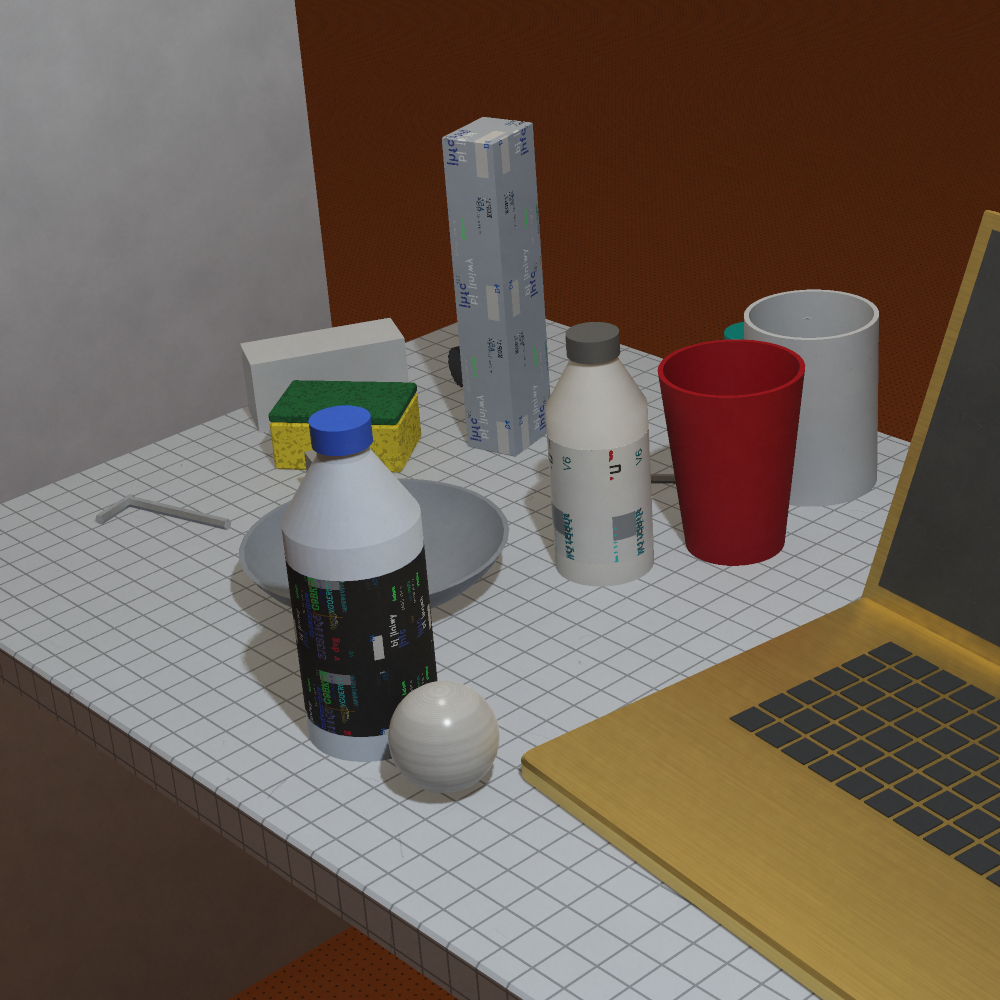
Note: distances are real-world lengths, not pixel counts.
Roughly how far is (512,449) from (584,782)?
1.294ft

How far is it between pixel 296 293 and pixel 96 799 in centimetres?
46.7

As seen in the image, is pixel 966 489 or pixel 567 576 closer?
pixel 966 489

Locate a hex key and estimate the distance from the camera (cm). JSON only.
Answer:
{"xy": [162, 510], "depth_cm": 131.8}

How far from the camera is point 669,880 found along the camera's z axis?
0.942 m

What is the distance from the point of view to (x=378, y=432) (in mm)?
1339

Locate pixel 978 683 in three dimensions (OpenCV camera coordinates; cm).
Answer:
(24.2, 9.3, 105.8)

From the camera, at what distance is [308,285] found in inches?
70.31

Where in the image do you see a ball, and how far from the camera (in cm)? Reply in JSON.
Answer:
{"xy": [443, 737], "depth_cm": 99.3}

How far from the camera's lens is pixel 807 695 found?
1.057m

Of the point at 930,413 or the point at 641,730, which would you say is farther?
the point at 930,413

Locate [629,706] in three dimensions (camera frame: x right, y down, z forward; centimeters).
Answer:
(6.6, 10.5, 106.1)

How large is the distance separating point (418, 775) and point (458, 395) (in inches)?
19.62

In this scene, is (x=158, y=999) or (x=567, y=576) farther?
(x=158, y=999)

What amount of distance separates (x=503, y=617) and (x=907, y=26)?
13.366ft

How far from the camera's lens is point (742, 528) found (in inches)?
47.06

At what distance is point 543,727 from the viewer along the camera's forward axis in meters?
1.071

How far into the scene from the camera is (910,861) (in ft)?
3.055

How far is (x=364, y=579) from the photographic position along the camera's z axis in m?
1.008
